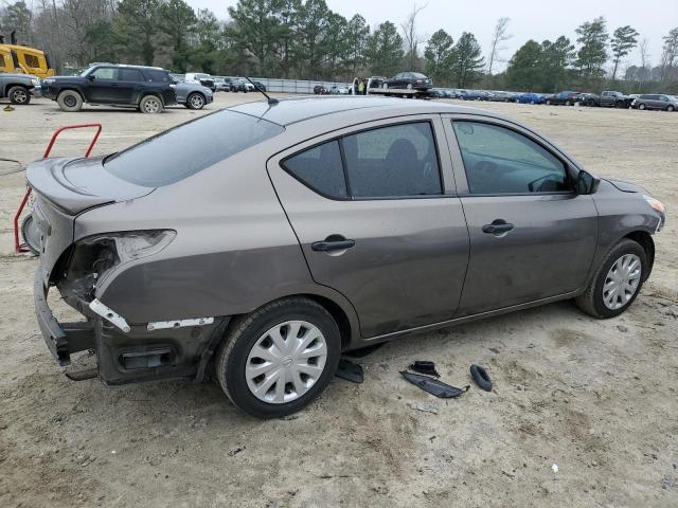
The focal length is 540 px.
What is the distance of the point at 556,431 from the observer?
2.93 meters

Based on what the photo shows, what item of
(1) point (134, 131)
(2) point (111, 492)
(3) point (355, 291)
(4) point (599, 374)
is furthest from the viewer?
(1) point (134, 131)

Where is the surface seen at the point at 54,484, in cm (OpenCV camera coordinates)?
(-128, 104, 241)

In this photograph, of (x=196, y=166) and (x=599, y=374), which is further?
(x=599, y=374)

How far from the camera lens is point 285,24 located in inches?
3123

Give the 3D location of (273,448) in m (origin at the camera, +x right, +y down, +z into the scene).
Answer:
(-0.33, 0.98, 2.71)

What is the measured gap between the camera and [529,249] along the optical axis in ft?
11.6

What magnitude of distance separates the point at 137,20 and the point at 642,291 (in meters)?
73.2

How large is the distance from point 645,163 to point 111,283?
44.5ft

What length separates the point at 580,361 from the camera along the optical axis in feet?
12.1

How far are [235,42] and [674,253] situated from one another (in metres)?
78.4

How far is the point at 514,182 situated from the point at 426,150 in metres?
0.75

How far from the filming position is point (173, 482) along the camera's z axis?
2455 millimetres

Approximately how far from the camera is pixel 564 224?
3.70 meters

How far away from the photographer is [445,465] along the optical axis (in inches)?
104

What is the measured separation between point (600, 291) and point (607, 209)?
66cm

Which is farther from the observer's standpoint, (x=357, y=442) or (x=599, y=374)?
(x=599, y=374)

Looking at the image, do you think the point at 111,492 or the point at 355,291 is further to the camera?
the point at 355,291

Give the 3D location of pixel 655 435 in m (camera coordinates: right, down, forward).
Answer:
(1.73, 1.00, 2.94)

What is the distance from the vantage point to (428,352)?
145 inches

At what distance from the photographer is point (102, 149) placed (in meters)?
11.8

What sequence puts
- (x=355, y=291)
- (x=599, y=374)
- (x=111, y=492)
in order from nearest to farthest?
(x=111, y=492) < (x=355, y=291) < (x=599, y=374)

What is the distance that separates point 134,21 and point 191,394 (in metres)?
73.4
